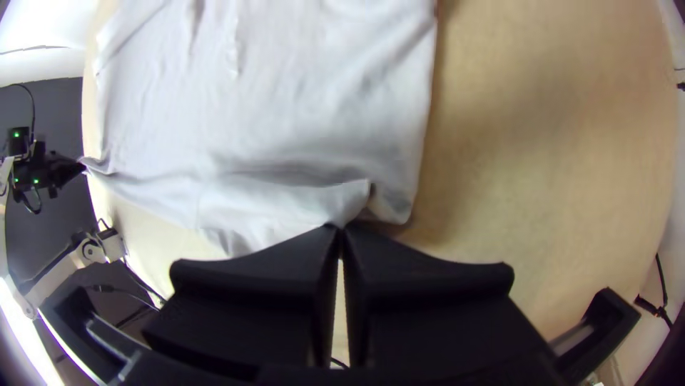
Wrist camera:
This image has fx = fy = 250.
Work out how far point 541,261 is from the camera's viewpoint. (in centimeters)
Approximately 13.1cm
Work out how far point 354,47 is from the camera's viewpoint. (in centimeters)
Approximately 15.1cm
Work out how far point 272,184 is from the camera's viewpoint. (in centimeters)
Approximately 18.0cm
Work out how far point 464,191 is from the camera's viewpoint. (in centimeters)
Approximately 14.5cm
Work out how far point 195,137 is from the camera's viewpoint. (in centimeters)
Approximately 21.1cm
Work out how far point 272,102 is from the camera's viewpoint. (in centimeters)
Approximately 17.7cm
